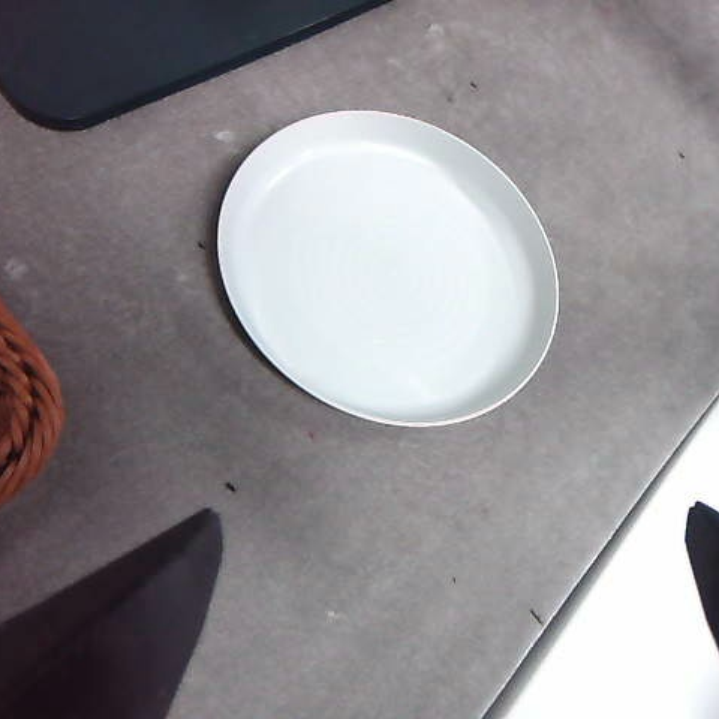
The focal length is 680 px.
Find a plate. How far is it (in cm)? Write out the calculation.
Position in the image: (387, 261)
Edge pixels: (262, 143), (512, 393)
Size in the image = √((512 − 262)² + (393 − 143)²) = 354 px
Physical size ≈ 18.6 cm
Depth = focal length × physical size ÷ size in the image = 680 × 18.6 ÷ 354 = 35.7 cm
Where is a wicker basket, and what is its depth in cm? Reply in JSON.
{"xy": [14, 397], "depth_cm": 23.0}
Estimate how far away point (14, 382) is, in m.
0.231
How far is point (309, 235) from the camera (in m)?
0.361
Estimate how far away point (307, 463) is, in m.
0.322
